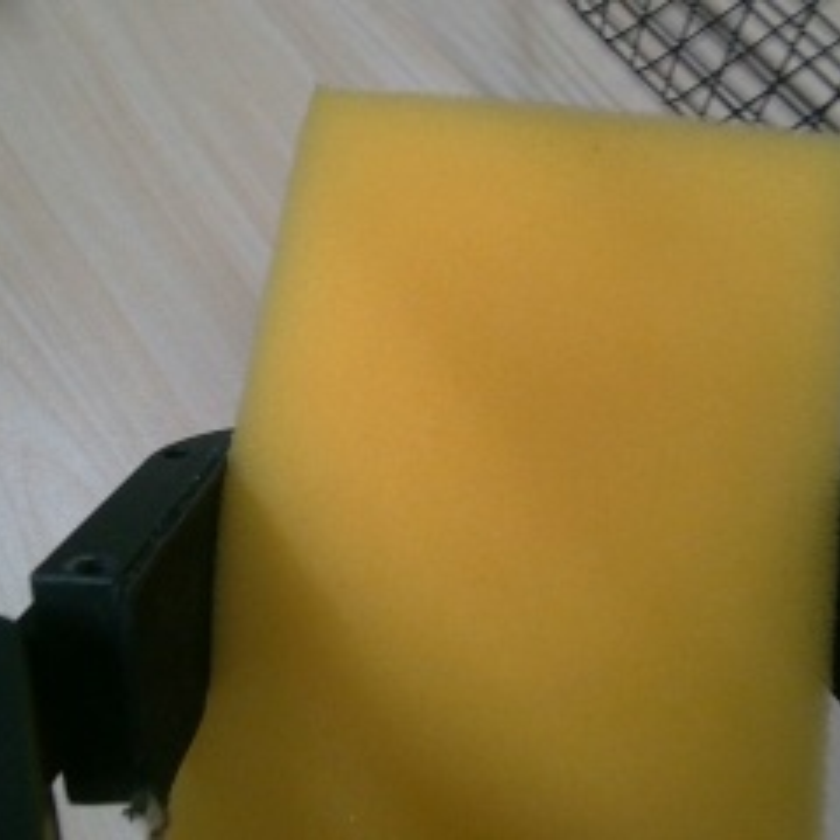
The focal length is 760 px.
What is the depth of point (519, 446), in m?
0.08
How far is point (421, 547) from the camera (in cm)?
8.2
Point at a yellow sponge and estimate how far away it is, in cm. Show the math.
Position in the image: (533, 491)
Edge pixels: (233, 463), (837, 501)
Apparent span = √((837 − 233)² + (501 − 463)²) = 605 px
True span ≈ 6.8 cm
Distance = focal length × true span / apparent span = 760 × 6.8 / 605 = 8.5 cm
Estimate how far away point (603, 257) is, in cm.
8.5
